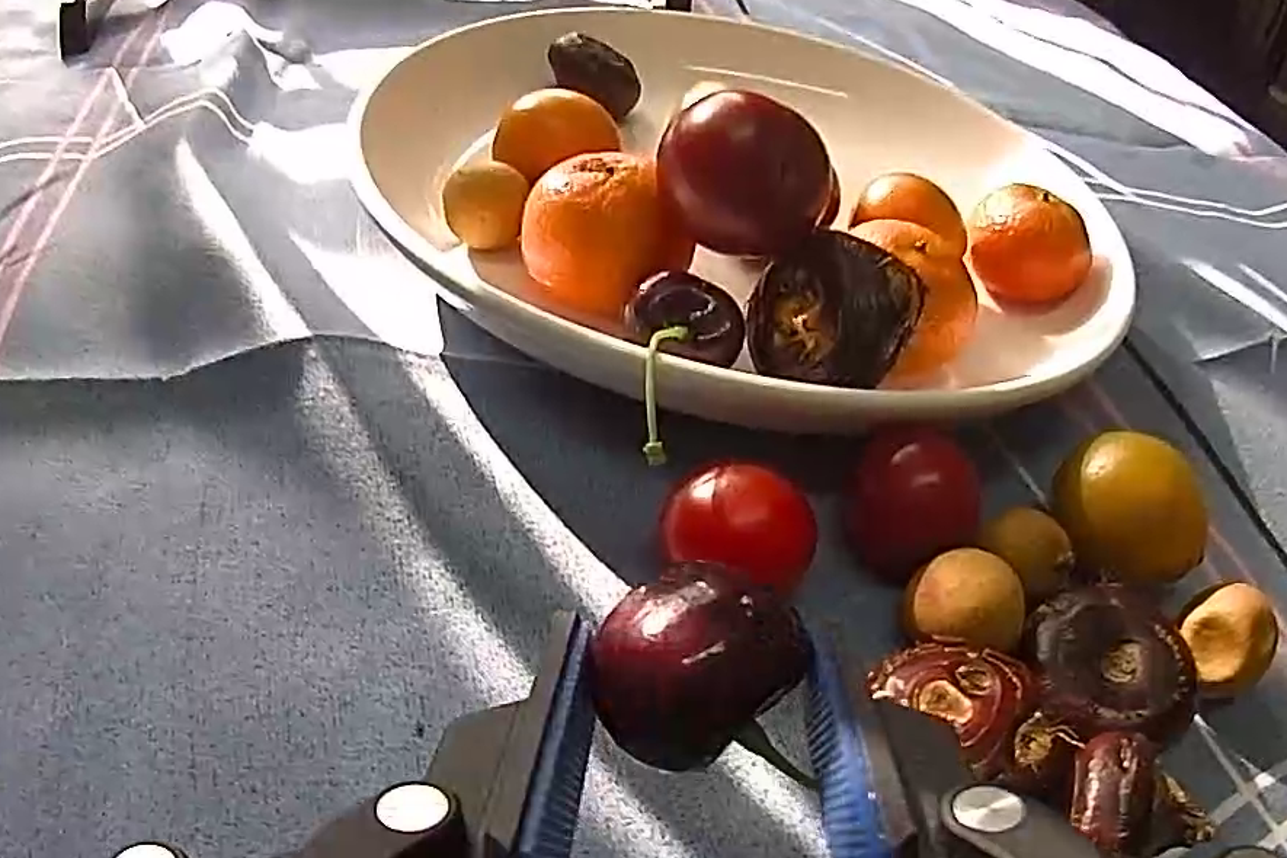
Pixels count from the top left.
I'm trying to figure out if the dark red cherry or the yellow-green round fruit is closer to the camera. Which?
A. the dark red cherry
B. the yellow-green round fruit
A

Could you tell me the width of the dark red cherry?
A. 30 mm
B. 63 mm
A

In three-dimensional space, how far apart are the blue striped cloth near (x=53, y=486) and the dark red cherry near (x=700, y=663)?
A. 159 mm
B. 567 mm
C. 301 mm
A

